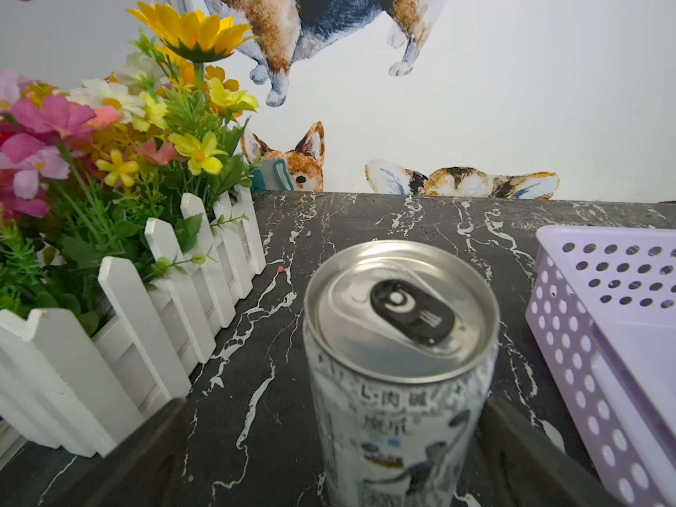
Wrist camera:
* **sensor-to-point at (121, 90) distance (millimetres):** 181
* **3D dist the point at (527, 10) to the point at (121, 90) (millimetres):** 448
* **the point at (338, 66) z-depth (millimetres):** 428
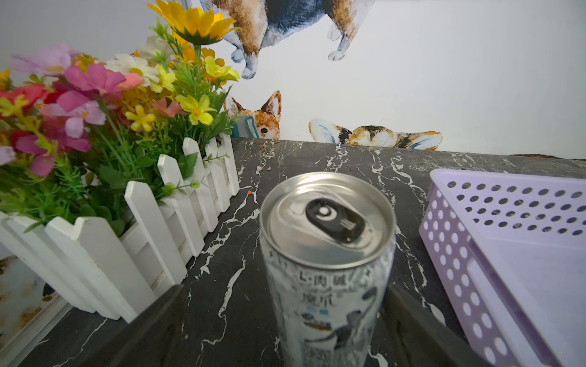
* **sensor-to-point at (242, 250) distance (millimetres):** 248
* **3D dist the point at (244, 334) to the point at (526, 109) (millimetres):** 604
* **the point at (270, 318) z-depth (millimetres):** 188
